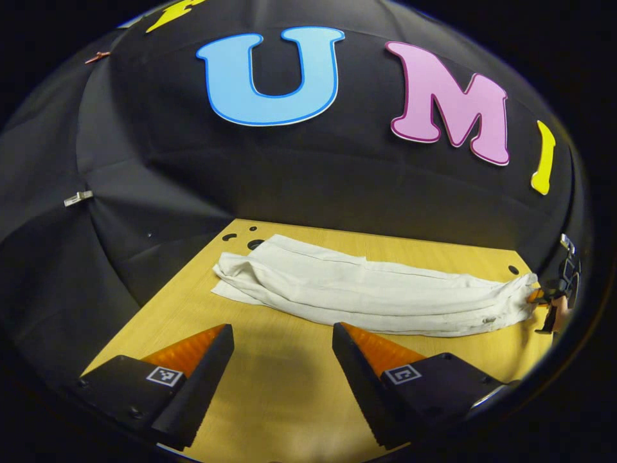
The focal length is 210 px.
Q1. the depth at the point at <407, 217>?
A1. Approx. 51.3 centimeters.

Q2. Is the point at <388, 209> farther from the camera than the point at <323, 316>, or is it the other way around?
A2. The point at <388, 209>.

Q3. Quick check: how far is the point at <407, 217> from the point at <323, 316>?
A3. Approx. 36.8 centimeters.

